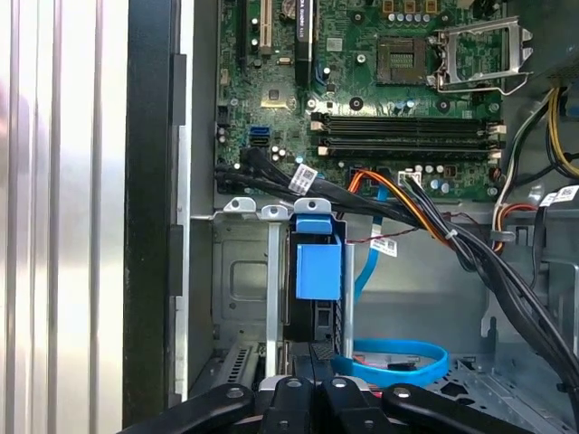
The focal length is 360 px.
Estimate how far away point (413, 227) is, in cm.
26.4
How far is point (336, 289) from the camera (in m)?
0.168
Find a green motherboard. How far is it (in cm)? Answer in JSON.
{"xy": [373, 65], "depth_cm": 30.8}
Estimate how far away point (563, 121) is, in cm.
31.6
